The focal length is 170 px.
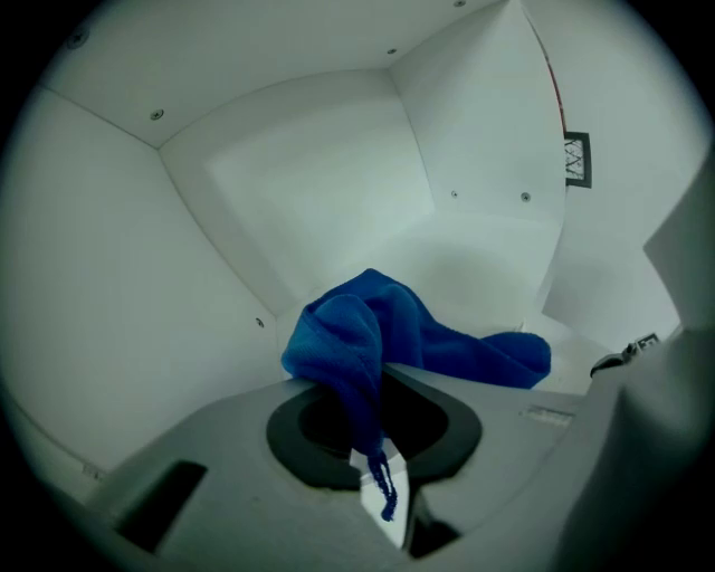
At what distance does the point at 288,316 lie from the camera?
27.0 centimetres

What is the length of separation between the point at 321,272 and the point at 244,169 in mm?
191

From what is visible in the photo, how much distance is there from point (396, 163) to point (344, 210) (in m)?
0.135

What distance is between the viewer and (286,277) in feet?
0.837

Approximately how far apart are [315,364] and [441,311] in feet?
0.481

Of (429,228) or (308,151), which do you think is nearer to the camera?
(308,151)

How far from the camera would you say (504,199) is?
209 mm

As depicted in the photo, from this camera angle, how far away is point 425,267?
240 mm

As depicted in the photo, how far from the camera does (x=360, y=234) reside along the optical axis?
28.9cm

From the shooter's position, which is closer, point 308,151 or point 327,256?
point 308,151

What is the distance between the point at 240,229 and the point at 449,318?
0.283 m

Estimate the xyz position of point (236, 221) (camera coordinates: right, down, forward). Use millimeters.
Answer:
(-170, -85, 192)

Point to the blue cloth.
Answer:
(380,336)

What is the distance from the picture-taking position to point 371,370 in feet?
0.283

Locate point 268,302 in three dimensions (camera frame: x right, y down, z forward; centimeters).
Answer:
(-15.0, 2.9, 25.3)

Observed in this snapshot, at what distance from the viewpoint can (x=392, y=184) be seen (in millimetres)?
280

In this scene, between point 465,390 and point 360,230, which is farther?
point 360,230

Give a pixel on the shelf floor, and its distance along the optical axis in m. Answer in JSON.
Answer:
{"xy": [482, 268], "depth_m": 0.189}

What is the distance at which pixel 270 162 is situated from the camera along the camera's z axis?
18.3cm
